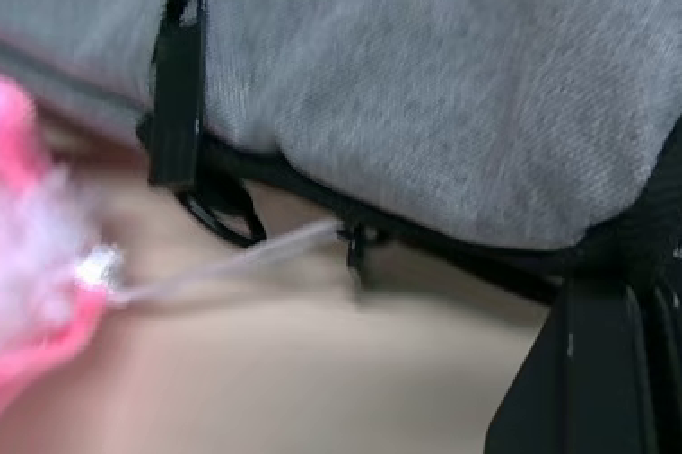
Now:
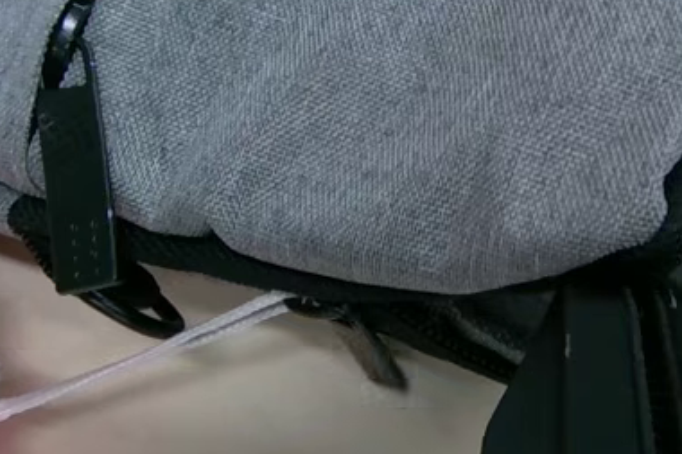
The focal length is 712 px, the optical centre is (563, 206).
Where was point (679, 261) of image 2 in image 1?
on the gripper
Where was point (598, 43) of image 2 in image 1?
moved
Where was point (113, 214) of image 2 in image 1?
moved
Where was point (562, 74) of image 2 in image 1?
moved
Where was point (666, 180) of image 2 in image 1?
moved
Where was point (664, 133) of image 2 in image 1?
moved
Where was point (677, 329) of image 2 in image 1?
on the gripper
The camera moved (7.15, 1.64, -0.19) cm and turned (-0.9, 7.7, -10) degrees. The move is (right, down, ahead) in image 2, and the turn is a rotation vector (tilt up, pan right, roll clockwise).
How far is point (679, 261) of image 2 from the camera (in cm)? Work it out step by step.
In image 1: it moves with the camera, so can't triangulate
Depth by eye: about 7.9 cm
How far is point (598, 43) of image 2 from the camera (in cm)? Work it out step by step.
In image 1: it moved, so can't triangulate
Depth by eye: about 8.7 cm
